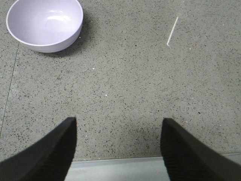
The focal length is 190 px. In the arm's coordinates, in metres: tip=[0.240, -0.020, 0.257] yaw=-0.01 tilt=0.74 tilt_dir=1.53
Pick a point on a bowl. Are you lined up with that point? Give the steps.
Bowl: pixel (45, 23)
Spot straight below the gripper: (113, 147)
Error right in the image ≈ -0.143 m
Error up in the image ≈ 0.240 m
Image right, in the arm's axes = (cos(yaw), sin(yaw)) = (cos(-0.01), sin(-0.01)) = (1.000, -0.010)
Image up, in the arm's axes = (-sin(yaw), cos(yaw)) = (0.010, 1.000)
Move = error right · image right + error up · image up = -0.143 · (1.000, -0.010) + 0.240 · (0.010, 1.000) = (-0.141, 0.241) m
Goal = tip + move = (0.240, -0.020) + (-0.141, 0.241) = (0.099, 0.221) m
Distance to move = √((-0.141)² + 0.241²) = 0.279 m
Lined up (within 0.02 m)? 0.279 ≥ 0.02, so no
